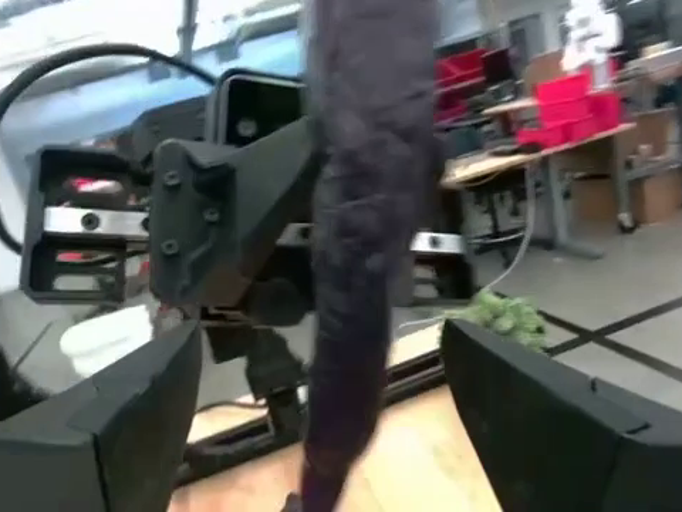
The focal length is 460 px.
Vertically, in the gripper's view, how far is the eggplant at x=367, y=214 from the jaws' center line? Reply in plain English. I'd say 1.2 inches up.
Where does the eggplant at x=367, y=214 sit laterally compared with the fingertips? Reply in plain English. Just about 0.4 inches to the right.
